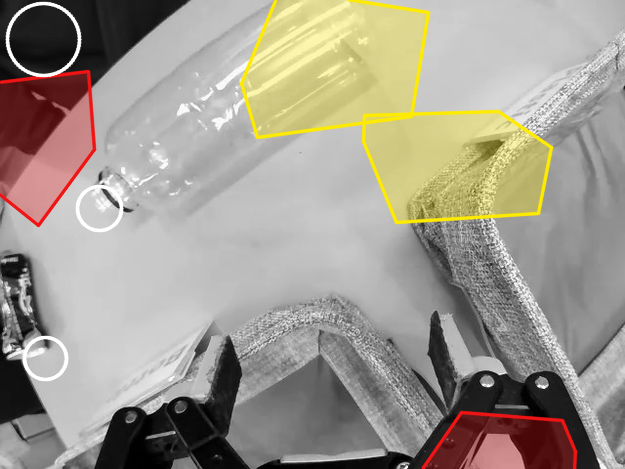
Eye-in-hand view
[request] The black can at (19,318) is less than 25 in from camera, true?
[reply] yes
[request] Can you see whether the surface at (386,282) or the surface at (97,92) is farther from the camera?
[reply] The surface at (97,92).
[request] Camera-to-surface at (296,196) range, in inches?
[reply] Around 10.3 in.
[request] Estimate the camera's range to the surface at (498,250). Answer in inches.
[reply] It's roughly 4.8 in from the lens.
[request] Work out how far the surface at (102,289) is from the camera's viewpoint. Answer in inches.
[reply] I'd estimate 11.2 in.
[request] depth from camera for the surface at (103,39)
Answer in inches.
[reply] It's roughly 11.5 in from the lens.
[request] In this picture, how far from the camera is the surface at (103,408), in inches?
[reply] It's roughly 10.6 in from the lens.
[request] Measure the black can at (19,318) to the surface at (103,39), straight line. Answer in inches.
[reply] It comes to 12.1 in.
